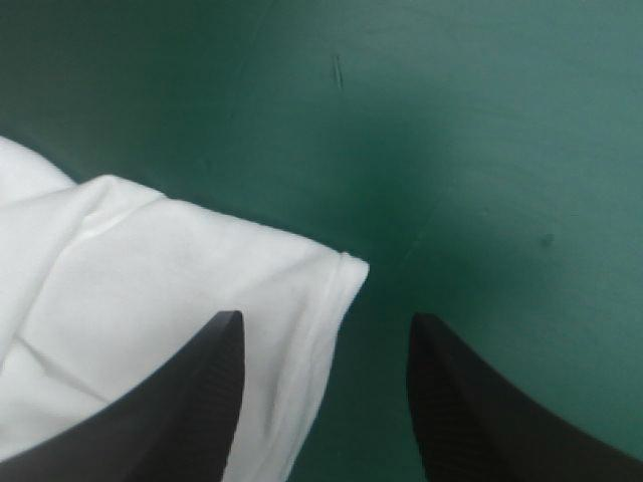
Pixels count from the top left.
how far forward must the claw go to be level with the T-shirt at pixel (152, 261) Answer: About 1.1 in, forward only.
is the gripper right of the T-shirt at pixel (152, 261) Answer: yes
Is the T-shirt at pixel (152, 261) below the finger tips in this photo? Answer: No.
